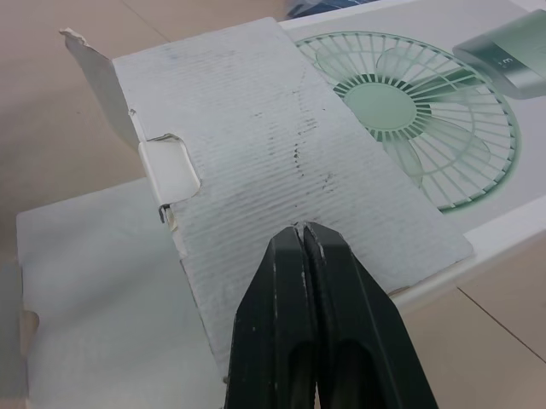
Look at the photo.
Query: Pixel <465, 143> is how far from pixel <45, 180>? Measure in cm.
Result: It's about 24.8 centimetres.
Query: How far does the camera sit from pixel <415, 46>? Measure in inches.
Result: Depth: 6.6 inches.
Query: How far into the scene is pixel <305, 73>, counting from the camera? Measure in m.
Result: Estimated at 0.145 metres.
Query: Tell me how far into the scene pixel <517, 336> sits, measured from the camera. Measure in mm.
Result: It's roughly 189 millimetres from the lens.
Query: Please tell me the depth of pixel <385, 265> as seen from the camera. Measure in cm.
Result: Looks like 9.9 centimetres.
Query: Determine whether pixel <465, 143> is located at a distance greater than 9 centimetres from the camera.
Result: yes
